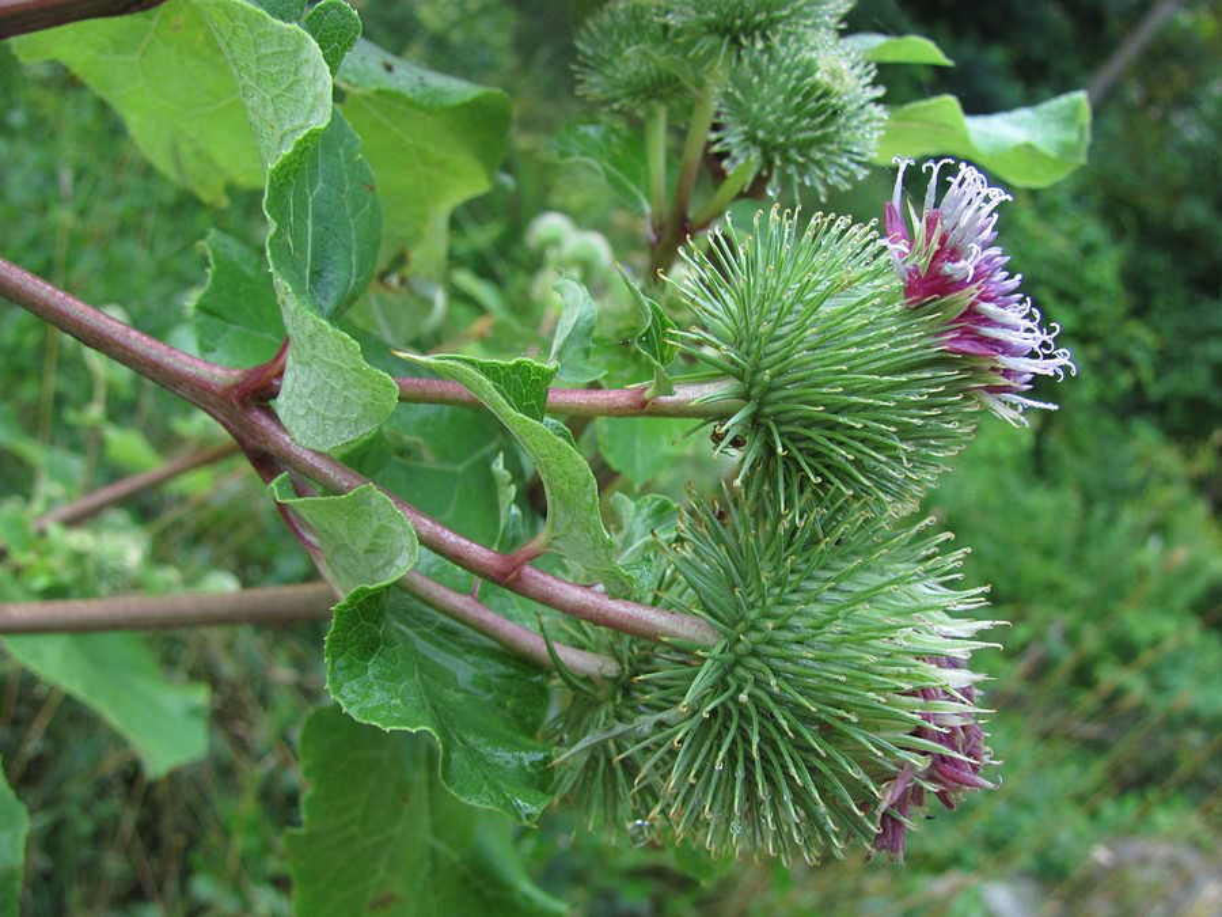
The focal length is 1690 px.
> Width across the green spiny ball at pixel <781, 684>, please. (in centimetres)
3.6
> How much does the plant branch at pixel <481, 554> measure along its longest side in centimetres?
4.3
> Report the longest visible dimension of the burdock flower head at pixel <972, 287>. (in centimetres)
2.4
